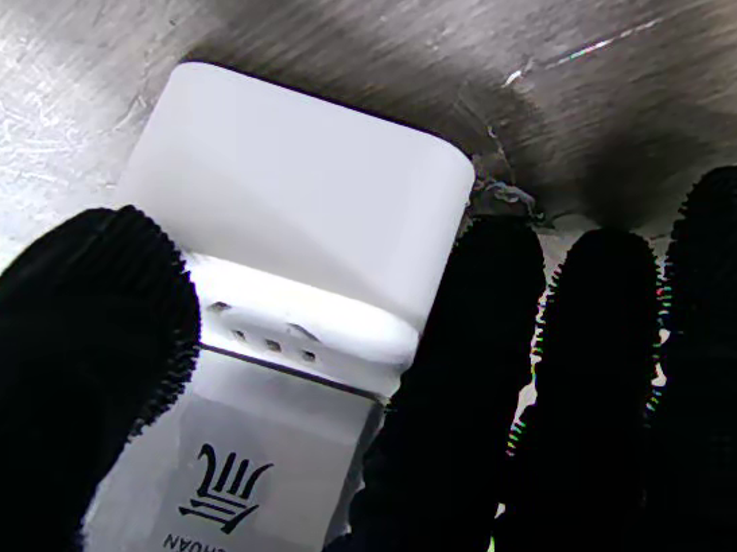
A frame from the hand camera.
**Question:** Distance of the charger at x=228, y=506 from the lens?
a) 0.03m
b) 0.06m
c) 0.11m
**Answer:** c) 0.11m

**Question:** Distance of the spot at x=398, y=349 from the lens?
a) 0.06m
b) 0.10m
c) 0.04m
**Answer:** b) 0.10m

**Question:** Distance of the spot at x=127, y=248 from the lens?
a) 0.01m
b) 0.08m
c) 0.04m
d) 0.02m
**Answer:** b) 0.08m

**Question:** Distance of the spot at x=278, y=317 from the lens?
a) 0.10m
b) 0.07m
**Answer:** a) 0.10m

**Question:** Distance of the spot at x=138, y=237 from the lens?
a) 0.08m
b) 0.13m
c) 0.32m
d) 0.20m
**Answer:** a) 0.08m

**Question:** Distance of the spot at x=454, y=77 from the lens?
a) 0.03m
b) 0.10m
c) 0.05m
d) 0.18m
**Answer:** b) 0.10m

